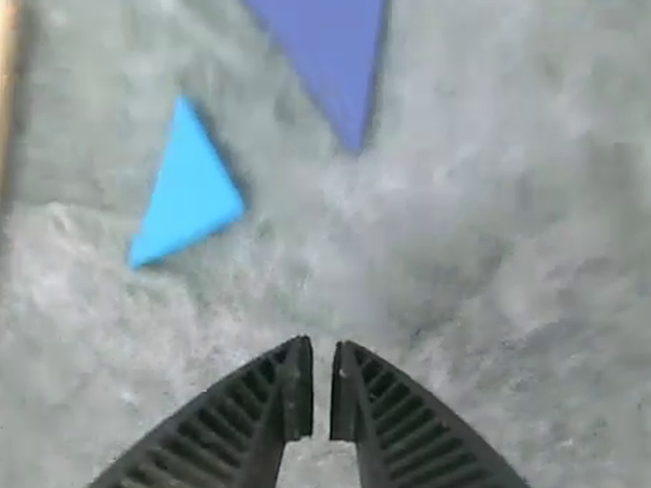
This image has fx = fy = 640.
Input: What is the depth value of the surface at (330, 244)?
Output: Around 7.2 in.
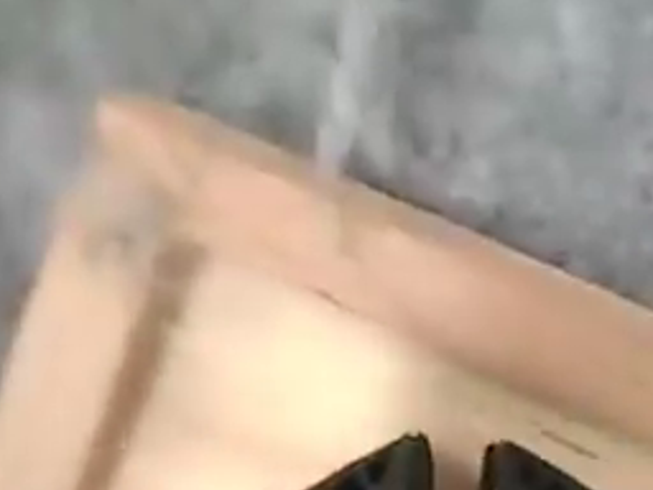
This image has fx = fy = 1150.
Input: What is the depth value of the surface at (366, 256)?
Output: Around 4.4 in.
